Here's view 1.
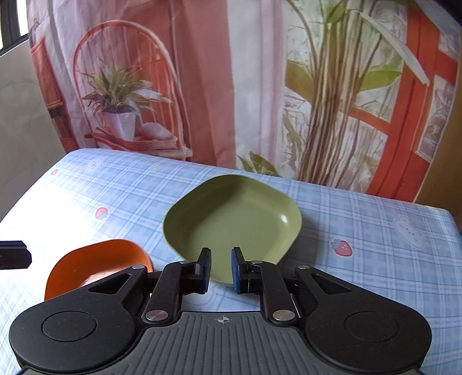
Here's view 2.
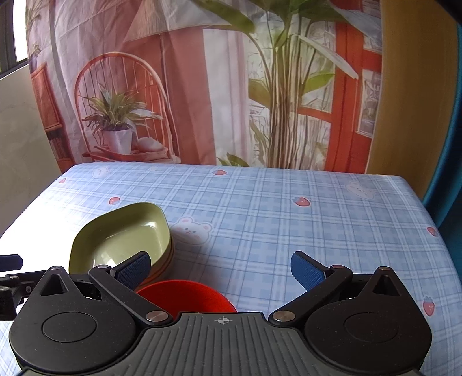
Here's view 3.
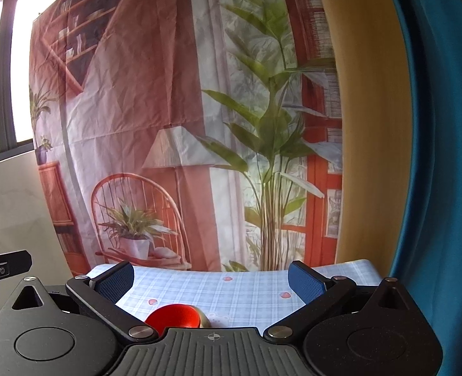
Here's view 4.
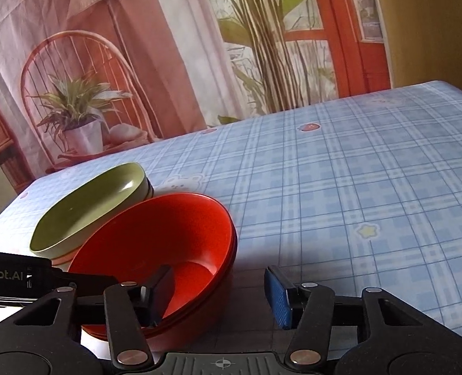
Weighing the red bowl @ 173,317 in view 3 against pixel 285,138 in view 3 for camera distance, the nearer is the red bowl @ 173,317 in view 3.
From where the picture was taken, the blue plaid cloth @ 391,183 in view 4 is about 240 millimeters away.
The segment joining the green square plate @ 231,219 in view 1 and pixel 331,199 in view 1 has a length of 162 millimeters.
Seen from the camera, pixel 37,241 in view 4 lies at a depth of 273 millimeters.
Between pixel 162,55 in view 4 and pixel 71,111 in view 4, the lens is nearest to pixel 162,55 in view 4.
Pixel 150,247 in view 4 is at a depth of 206 millimeters.
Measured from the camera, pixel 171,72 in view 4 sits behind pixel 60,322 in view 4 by 524 millimeters.
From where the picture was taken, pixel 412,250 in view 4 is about 175 millimeters away.
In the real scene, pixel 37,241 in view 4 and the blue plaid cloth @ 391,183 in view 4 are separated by 369 millimeters, point to point.
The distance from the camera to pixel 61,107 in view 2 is 631 millimeters.
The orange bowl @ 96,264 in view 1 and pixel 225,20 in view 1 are 415 millimeters apart.
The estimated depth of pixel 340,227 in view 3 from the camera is 677 millimeters.
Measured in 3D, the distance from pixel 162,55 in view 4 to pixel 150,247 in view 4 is 486 millimeters.
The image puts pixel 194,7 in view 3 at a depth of 576 millimeters.
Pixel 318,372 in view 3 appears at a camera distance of 38 millimeters.
